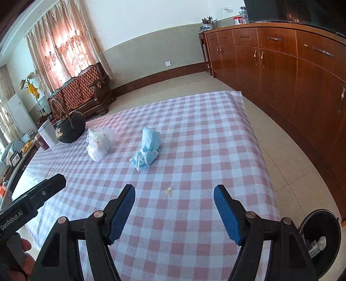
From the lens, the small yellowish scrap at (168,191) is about 7 in away.
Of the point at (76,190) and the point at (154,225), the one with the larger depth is the point at (76,190).
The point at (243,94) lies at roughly 50 in from the camera.
